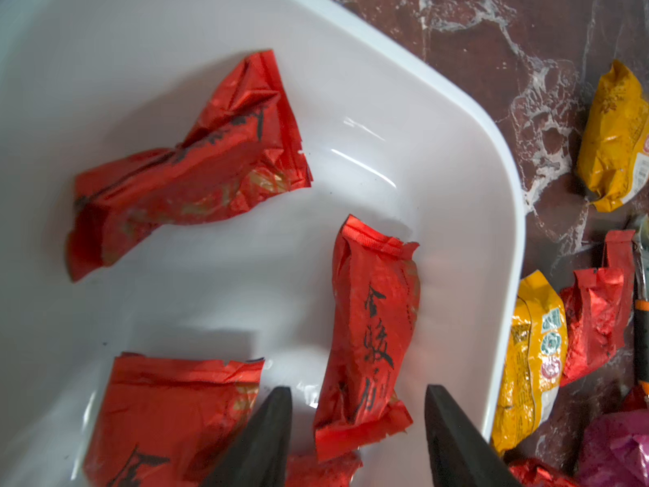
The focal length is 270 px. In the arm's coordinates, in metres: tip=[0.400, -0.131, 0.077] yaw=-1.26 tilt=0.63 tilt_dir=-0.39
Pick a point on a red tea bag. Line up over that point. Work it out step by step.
Red tea bag: at (362, 413)
Spot straight below the gripper: (340, 376)
Gap right in the image ≈ 0.007 m
Gap up in the image ≈ -0.012 m
Image right, in the arm's axes = (cos(yaw), sin(yaw)) = (cos(-1.26), sin(-1.26)) = (0.306, -0.952)
Image up, in the arm's axes = (-sin(yaw), cos(yaw)) = (0.952, 0.306)
Move = gap right × image right + gap up × image up = 0.007 × (0.306, -0.952) + (-0.012) × (0.952, 0.306) = (-0.009, -0.010) m
Goal = tip + move = (0.400, -0.131) + (-0.009, -0.010) = (0.391, -0.141) m
Distance to move = √((-0.009)² + (-0.010)²) = 0.013 m
Lined up before the move (within 0.02 m)? 0.013 < 0.02, so yes
